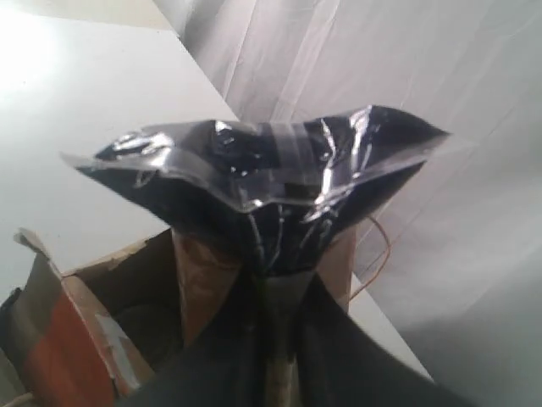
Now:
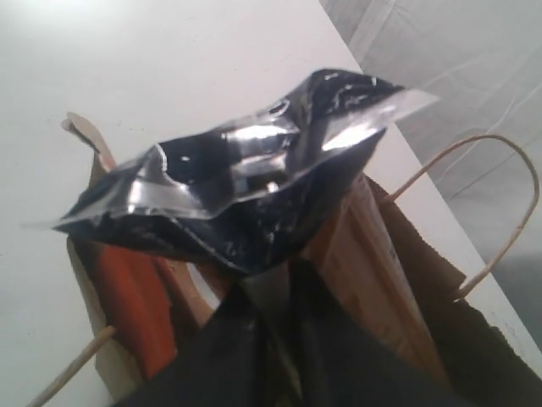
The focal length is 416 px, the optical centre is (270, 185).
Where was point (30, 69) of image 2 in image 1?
out of view
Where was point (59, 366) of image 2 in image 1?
out of view
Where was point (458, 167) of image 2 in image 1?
[365, 245]
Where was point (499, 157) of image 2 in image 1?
[395, 233]
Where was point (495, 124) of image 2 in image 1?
[387, 205]
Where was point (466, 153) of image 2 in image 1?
[369, 231]
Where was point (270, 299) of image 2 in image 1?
on the gripper
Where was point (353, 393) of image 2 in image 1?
on the gripper
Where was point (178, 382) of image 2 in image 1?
on the gripper
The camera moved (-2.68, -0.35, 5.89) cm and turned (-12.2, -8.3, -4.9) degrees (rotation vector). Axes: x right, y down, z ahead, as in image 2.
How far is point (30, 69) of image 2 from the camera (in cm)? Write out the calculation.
In image 1: out of view, so can't triangulate
Estimated depth: about 51.7 cm
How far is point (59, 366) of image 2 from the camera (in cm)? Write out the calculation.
In image 1: out of view, so can't triangulate
Estimated depth: about 37.5 cm
